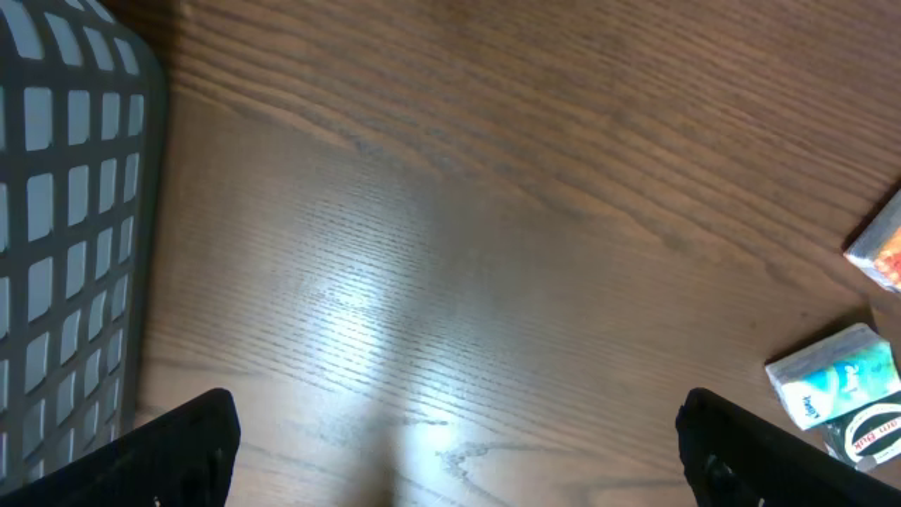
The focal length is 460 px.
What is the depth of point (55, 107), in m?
0.174
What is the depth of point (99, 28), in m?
0.202
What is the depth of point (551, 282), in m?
0.325
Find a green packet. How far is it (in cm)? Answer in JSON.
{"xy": [836, 375], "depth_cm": 32.5}
